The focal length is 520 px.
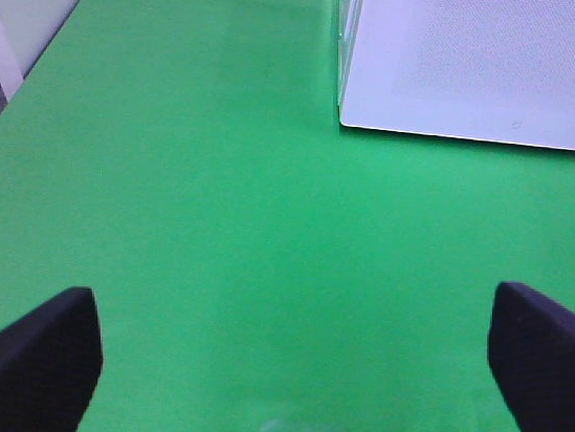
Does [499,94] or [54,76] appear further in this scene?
[54,76]

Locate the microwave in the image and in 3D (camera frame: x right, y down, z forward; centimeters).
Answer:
[487, 55], at (17.9, -14.4, 45.6)

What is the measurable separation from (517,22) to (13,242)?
46.6 cm

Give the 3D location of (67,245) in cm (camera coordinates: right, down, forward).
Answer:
(-18.6, 2.5, 44.7)

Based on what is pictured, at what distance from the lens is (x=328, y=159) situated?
1.731ft

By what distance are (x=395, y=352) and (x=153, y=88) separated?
0.392m

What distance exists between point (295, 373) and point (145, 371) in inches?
4.25

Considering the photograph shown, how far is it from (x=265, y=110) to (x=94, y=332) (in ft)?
1.563

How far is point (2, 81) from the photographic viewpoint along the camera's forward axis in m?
0.622

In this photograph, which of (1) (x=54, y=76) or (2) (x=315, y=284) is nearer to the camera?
(2) (x=315, y=284)

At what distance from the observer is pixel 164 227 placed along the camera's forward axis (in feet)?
1.524

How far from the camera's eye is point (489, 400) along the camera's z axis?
38.0 centimetres

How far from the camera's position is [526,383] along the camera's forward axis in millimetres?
108

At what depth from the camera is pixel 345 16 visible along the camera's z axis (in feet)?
1.903

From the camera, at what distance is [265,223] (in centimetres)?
47.1

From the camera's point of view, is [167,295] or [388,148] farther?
[388,148]

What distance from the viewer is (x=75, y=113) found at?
1.819 ft

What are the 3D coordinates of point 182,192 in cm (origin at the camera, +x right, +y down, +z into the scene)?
(-9.9, -2.2, 49.1)
